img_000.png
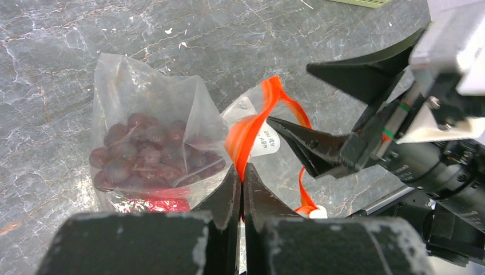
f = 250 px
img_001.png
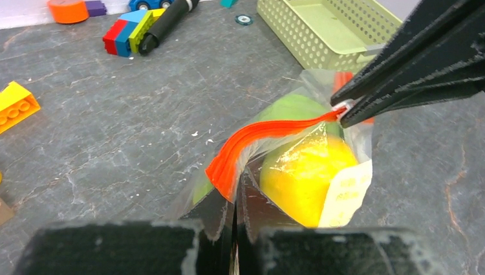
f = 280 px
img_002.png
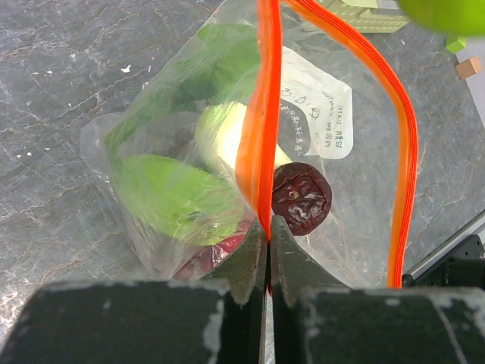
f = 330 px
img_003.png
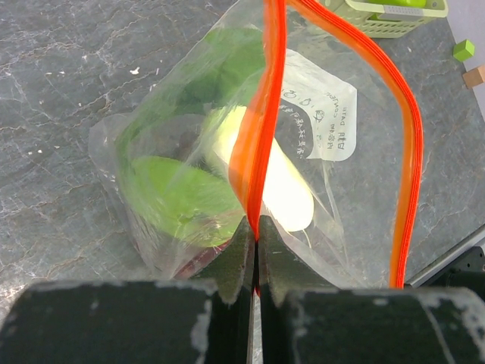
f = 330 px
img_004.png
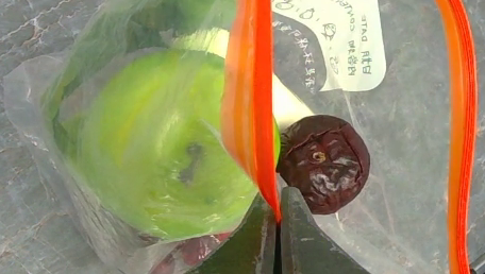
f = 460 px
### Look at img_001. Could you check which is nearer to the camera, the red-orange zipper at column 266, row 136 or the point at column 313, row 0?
red-orange zipper at column 266, row 136

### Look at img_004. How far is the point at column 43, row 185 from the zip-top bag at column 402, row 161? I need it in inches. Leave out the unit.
12.2

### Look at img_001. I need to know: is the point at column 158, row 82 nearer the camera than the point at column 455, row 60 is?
nope

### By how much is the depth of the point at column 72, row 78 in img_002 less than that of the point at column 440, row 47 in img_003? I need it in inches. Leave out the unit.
10.2

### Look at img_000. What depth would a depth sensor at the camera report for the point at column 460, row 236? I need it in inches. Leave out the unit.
14.1

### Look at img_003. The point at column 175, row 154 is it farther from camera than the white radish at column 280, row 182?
yep

